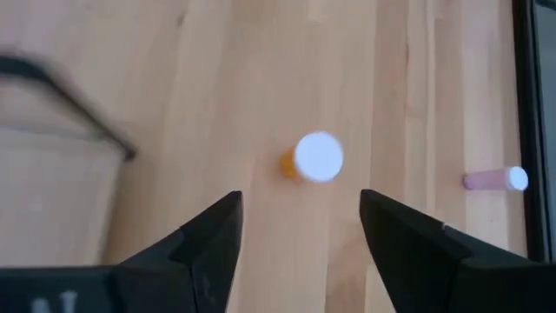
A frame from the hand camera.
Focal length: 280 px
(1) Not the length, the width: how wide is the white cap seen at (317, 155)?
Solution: 4.6 centimetres.
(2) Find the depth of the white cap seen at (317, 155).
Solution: 25.9 centimetres.
